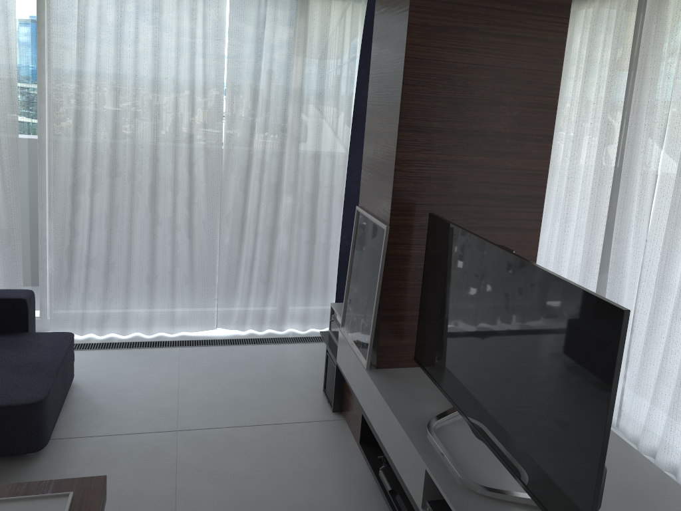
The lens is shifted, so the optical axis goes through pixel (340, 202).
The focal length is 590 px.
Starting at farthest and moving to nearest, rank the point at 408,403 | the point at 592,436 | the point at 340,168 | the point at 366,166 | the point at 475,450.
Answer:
1. the point at 340,168
2. the point at 366,166
3. the point at 408,403
4. the point at 475,450
5. the point at 592,436

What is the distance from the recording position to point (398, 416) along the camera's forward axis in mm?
2397

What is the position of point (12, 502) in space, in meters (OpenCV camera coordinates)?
(-1.10, 1.00, 1.96)

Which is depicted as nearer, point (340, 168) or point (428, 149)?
point (428, 149)

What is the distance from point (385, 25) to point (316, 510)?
223 cm

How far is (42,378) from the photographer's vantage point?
2.90m

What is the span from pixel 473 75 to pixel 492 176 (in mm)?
481

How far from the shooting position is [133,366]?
3.72 metres

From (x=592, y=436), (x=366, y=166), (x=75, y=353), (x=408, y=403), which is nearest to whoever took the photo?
(x=592, y=436)

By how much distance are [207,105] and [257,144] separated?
1.43 feet

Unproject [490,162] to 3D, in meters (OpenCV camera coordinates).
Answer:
(0.70, -0.19, 2.76)

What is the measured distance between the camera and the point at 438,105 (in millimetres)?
2645

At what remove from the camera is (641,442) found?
3.14 m

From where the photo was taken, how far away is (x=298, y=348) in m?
4.18

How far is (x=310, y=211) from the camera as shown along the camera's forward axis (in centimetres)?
431

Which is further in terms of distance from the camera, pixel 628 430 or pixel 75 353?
pixel 75 353

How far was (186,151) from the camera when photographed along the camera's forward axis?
404cm

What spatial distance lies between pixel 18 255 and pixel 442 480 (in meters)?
3.22

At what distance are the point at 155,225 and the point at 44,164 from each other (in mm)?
835

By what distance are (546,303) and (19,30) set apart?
12.0 feet

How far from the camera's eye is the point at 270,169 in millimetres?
4244

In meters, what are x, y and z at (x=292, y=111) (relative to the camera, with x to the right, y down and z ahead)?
(-0.34, -0.65, 4.20)
